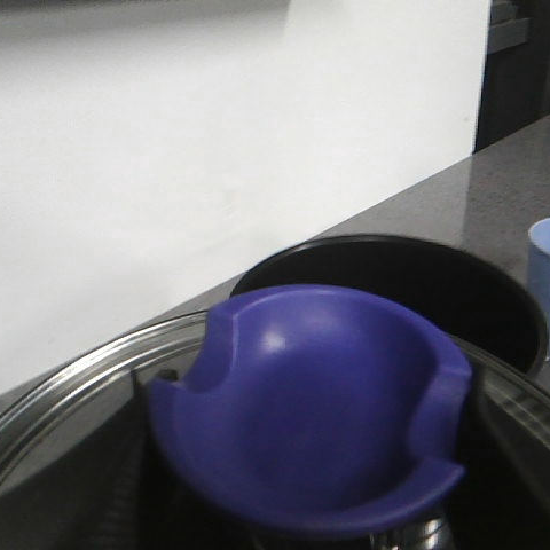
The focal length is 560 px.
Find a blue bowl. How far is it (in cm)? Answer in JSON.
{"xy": [309, 421], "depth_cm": 10.5}
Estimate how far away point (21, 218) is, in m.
0.407
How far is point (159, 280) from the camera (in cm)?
51.7
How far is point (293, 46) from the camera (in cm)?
52.8
